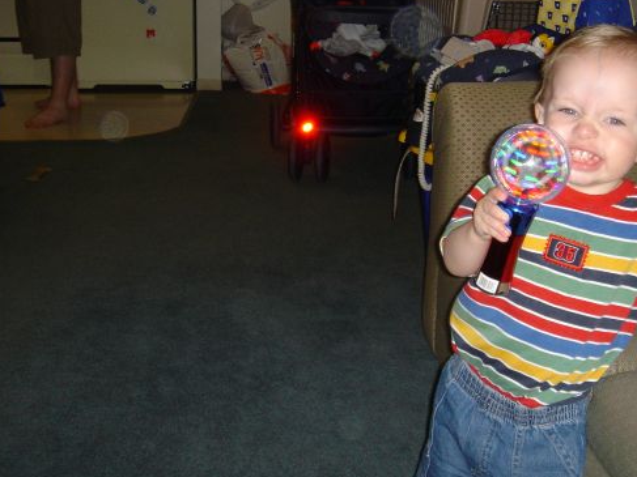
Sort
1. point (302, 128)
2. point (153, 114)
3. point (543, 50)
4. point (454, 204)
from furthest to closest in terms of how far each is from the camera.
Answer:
point (153, 114) > point (302, 128) > point (543, 50) > point (454, 204)

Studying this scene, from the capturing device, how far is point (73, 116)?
4398mm

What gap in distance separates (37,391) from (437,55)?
1.28 metres

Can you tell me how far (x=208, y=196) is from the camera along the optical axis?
3.07 meters

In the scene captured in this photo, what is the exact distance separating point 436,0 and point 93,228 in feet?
5.87

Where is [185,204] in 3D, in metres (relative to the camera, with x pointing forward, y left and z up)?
(2.98, 0.51, 0.13)

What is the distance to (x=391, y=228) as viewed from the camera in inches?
108

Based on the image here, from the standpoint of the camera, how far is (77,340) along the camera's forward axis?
1966 millimetres

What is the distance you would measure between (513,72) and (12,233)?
1777 mm

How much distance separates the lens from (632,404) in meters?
1.03

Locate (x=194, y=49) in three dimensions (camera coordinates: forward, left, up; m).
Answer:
(5.30, 0.85, 1.29)

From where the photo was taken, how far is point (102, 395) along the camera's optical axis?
5.71ft

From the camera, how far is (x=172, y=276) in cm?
235

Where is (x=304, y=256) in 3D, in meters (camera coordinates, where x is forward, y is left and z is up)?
(2.49, 0.05, -0.06)

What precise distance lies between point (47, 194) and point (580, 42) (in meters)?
2.54

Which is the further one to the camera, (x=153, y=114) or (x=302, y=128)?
(x=153, y=114)

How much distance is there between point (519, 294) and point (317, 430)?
0.76 metres

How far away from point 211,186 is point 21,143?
1.17 metres

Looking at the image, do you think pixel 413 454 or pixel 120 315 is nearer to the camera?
pixel 413 454

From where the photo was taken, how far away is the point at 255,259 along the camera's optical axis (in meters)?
2.47

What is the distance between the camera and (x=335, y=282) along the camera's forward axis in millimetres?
2304

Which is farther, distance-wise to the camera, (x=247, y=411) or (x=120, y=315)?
(x=120, y=315)

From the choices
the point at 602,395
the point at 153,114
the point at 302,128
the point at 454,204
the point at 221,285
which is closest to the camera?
the point at 602,395
